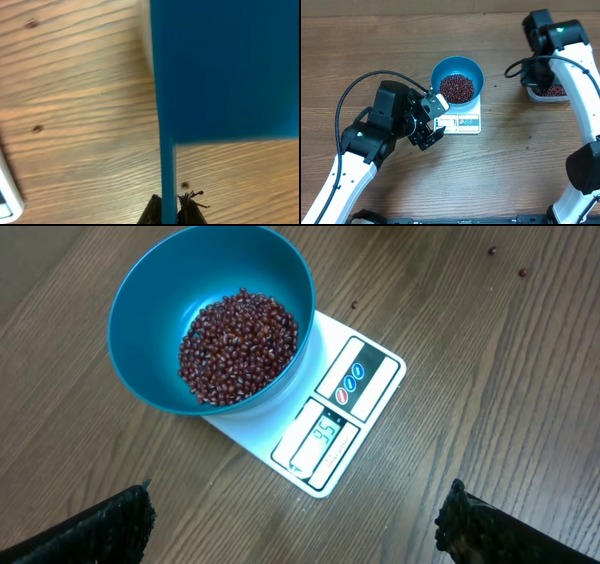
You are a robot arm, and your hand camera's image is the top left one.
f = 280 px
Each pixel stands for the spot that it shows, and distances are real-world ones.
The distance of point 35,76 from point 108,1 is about 0.093 m.
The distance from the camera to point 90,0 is 0.239 m.
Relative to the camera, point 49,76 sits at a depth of 0.256 m.
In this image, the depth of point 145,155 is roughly 0.281 m.
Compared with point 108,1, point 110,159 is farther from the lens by 0.041 m.
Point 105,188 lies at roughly 0.290 m from the camera.
